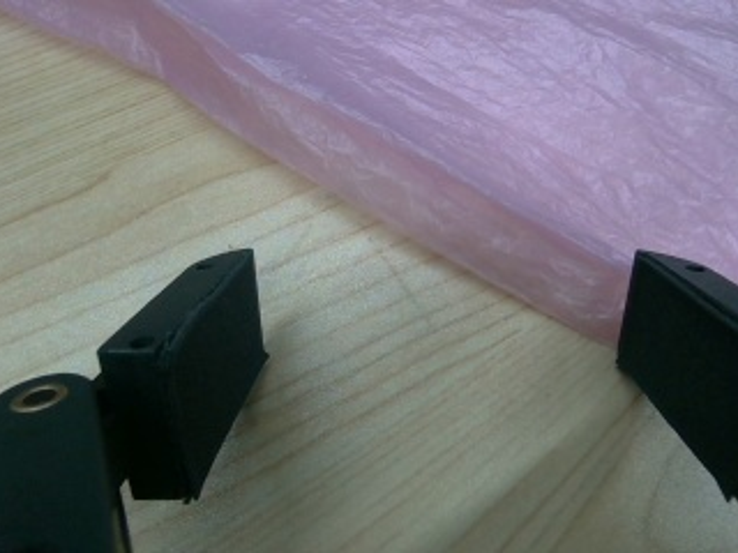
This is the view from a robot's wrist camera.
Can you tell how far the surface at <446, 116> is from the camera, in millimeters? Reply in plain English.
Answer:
131 millimeters or so.
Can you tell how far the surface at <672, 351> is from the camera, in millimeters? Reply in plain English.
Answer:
75 millimeters or so.
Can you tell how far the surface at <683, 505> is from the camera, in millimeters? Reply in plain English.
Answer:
86 millimeters or so.
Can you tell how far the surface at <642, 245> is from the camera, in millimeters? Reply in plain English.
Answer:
110 millimeters or so.
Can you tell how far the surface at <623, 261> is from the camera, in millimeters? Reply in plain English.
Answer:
108 millimeters or so.
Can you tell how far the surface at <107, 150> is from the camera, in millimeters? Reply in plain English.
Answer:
132 millimeters or so.
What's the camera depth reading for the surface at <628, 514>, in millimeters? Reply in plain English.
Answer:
The depth is 87 millimeters.
